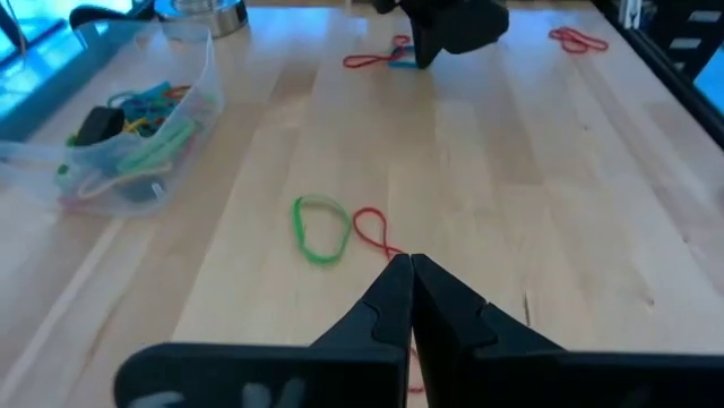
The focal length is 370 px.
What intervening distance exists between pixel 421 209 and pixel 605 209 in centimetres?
15.7

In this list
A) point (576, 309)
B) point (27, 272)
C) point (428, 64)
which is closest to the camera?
point (576, 309)

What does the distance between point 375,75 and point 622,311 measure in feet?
1.168

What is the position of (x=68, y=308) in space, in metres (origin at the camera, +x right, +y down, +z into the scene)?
(-0.209, 0.070, 0.255)

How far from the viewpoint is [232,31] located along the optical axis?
0.545 m

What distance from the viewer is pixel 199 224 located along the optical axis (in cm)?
30.4

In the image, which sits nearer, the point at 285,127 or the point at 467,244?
the point at 467,244

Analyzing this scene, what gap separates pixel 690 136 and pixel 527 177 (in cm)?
19.5

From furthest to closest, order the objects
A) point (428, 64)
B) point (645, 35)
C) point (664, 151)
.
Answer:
1. point (645, 35)
2. point (428, 64)
3. point (664, 151)

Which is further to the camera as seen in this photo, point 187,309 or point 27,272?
point 27,272

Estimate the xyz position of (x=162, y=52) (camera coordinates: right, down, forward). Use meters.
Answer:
(-0.282, -0.216, 0.505)

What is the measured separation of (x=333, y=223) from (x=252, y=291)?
0.082 meters

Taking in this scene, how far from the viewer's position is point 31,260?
0.927ft

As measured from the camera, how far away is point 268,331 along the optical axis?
24.3 cm

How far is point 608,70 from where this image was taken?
1.509ft

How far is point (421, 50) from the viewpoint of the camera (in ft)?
1.418

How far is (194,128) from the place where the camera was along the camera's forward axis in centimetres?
35.8

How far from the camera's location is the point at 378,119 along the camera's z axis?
0.397m

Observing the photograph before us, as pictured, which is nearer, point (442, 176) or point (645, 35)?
point (442, 176)

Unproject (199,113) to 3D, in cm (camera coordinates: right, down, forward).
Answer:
(-16.5, -9.4, 36.4)

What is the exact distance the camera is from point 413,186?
1.081ft

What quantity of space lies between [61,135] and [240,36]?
0.269 meters

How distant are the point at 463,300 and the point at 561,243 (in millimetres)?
251
